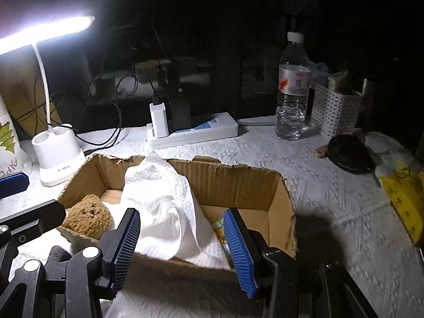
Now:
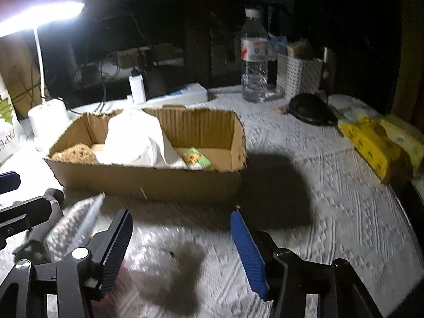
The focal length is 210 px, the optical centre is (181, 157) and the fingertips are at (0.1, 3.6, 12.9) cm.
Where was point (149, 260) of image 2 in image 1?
out of view
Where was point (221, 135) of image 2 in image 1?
[260, 197]
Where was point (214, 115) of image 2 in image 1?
[255, 174]
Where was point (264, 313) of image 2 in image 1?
out of view
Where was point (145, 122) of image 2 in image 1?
[171, 182]
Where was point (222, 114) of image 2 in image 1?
[264, 174]
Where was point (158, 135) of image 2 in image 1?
[188, 202]
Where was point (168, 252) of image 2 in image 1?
out of view
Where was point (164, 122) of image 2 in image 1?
[193, 177]
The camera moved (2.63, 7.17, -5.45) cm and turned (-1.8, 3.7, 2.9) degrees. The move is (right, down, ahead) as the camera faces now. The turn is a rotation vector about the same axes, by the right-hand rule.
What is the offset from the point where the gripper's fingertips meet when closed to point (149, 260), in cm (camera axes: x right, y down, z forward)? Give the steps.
Same point in image 1: out of view, so can't triangulate
Estimated depth ≈ 16.6 cm
Right of the camera ≈ -2.8 cm
Down from the camera ≈ 9.0 cm
Offset = (right, down, depth) - fingertips = (-2.8, 9.0, 16.6) - (0.1, 3.6, 12.9) = (-2.9, 5.4, 3.7) cm
Between the fingers? no
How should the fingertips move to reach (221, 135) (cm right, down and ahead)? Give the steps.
Same point in image 1: (260, 197)
Lens distortion: small
Corrected for the turn = (260, 197) rotated by (1.8, -3.7, -2.9) degrees = (246, 186)
Parallax in y = 186 - 135 = 51 px
Pixels from centre = 186 - 157 = 29 px
Depth = (focal length · move down - pixels from centre · move ahead) / parallax = (210 · 7.17 - 29 · (-5.45)) / 51 = (1505.7 - (-158.05)) / 51 = 1663.75 / 51 = 32.6 cm
Right of the camera = (x - centre x) · depth / focal length = (221 - 181) · 32.6 / 210 = 6.2 cm
Down from the camera = (y - centre y) · depth / focal length = (135 - 157) · 32.6 / 210 = -3.4 cm
Offset = (right, down, depth) - fingertips = (6.2, -3.4, 32.6) - (0.1, 3.6, 12.9) = (6.1, -7.0, 19.7) cm
Between the fingers? no
